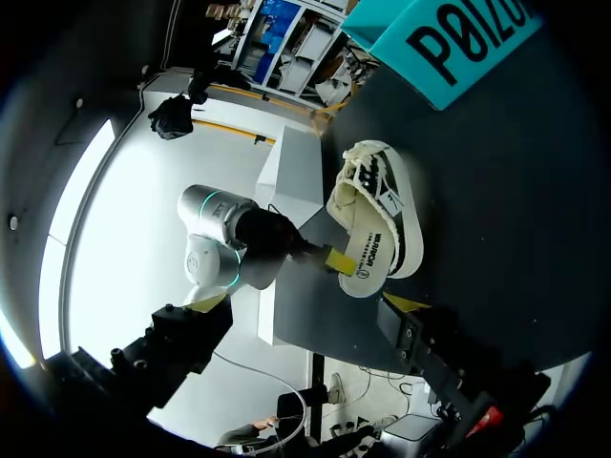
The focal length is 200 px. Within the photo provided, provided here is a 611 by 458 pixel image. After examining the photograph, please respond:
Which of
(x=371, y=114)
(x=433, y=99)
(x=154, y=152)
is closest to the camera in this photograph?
(x=433, y=99)

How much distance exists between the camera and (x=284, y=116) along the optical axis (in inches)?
82.43

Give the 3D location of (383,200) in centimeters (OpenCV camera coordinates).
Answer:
(10.1, -3.5, 25.0)

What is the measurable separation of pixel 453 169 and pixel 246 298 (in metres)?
1.657

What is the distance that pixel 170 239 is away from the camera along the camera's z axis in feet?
4.584

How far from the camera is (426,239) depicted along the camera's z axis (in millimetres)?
242

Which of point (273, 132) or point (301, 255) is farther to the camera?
point (273, 132)

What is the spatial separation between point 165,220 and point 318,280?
5.114 ft

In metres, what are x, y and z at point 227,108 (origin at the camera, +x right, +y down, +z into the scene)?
(-0.898, -1.350, 1.868)

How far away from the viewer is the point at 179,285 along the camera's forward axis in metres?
1.314

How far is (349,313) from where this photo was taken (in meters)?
0.356

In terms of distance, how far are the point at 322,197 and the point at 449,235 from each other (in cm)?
39.5

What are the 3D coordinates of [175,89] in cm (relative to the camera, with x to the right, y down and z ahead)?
(-154.0, -161.5, 154.6)

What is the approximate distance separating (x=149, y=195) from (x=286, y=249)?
1826mm

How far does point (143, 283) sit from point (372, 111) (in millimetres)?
1811

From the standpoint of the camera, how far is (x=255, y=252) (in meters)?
0.278

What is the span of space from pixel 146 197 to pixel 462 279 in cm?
206.5

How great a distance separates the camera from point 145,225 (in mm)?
1321

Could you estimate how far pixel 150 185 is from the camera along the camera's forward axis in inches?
56.37

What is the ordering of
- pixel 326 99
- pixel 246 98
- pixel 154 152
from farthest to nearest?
1. pixel 326 99
2. pixel 246 98
3. pixel 154 152

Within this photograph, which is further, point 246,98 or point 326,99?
point 326,99

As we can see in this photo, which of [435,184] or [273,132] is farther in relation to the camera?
[273,132]

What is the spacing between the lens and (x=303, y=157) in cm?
59.4
